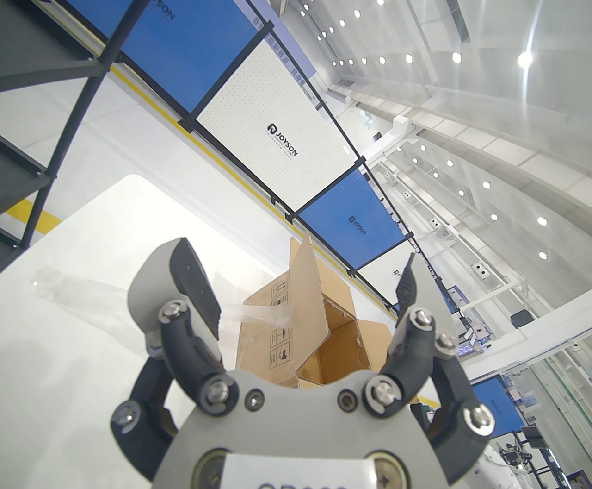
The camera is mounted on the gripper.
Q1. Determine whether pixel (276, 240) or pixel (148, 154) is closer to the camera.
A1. pixel (148, 154)

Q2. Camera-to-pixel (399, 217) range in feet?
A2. 9.9

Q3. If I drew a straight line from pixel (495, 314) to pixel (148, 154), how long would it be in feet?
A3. 24.6

